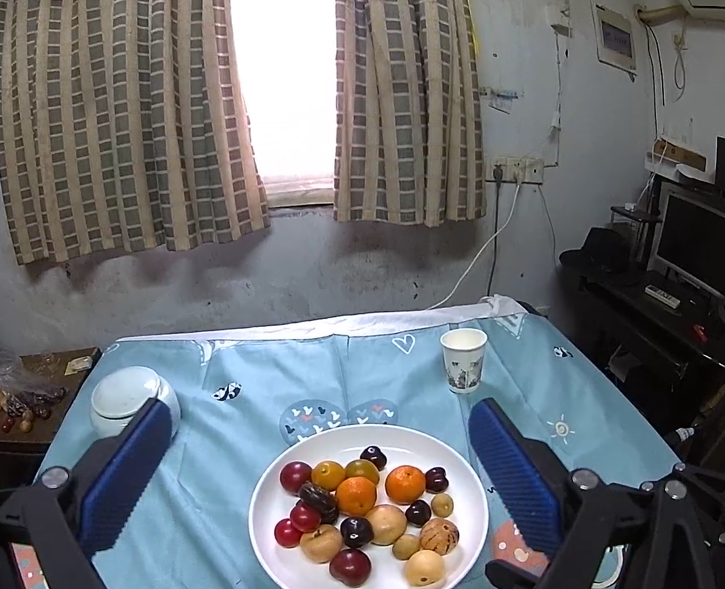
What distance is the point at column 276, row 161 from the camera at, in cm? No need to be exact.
102 cm
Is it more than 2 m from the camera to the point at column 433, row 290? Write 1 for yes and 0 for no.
0
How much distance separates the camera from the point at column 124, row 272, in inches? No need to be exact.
40 in
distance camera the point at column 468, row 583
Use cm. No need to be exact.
28 cm
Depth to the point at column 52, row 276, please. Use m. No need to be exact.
0.95 m
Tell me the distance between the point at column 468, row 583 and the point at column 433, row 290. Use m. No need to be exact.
1.07 m
